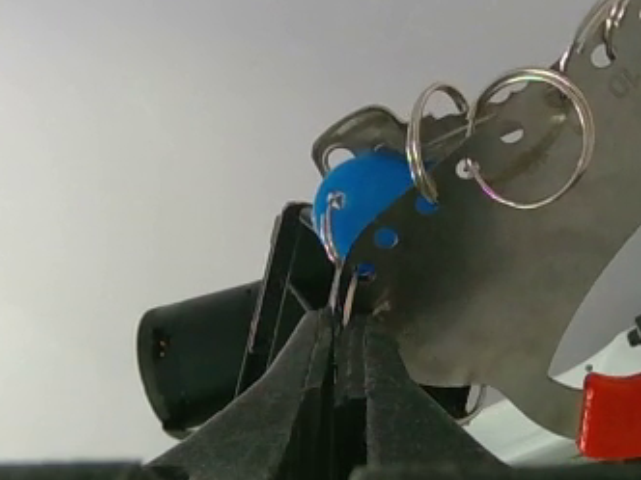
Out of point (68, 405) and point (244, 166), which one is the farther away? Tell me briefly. point (68, 405)
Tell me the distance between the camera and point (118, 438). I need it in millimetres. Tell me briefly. 915 mm.
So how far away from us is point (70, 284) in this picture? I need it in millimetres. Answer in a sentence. It's roughly 831 mm from the lens.
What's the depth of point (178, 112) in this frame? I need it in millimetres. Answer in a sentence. Point (178, 112) sits about 736 mm away.
